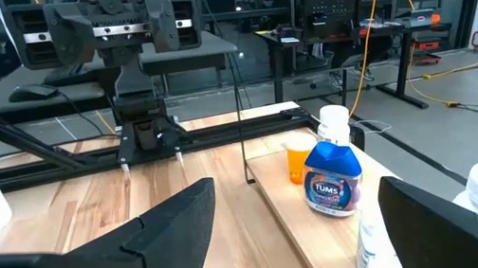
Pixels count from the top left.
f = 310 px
> Does the white cap at 333,113 need moving right or left to be centred horizontally in the frame?
Left.
> Would a 60 cm advance of the gripper leave its fingertips short of the spot where they're even with the white cap at 333,113? True or false?
False.
